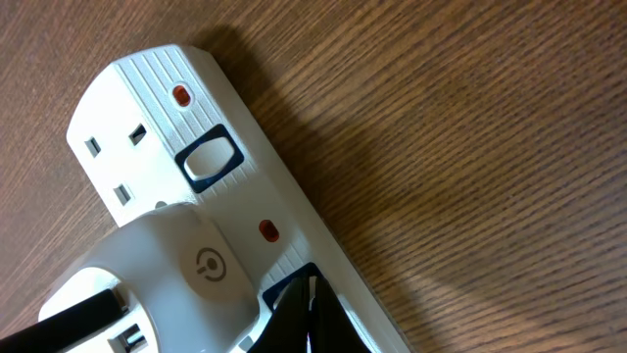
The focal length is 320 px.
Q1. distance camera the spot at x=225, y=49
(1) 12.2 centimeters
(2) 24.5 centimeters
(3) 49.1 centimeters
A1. (1) 12.2 centimeters

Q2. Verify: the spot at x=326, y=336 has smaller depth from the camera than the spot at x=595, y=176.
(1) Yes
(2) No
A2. (1) Yes

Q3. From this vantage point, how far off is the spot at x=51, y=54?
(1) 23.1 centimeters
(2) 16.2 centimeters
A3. (2) 16.2 centimeters

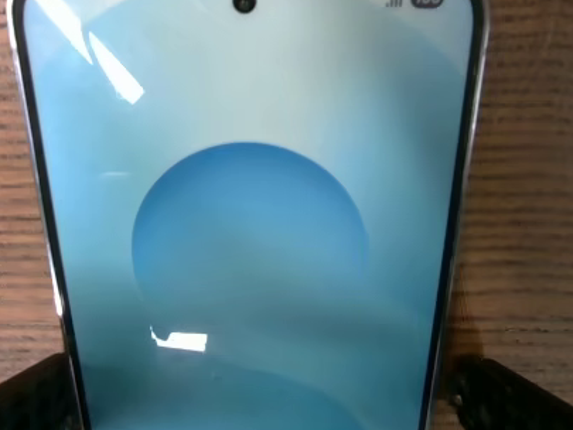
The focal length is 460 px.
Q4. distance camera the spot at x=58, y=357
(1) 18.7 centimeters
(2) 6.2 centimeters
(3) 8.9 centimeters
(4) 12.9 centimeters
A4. (3) 8.9 centimeters

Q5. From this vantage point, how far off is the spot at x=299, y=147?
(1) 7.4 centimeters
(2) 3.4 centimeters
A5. (1) 7.4 centimeters

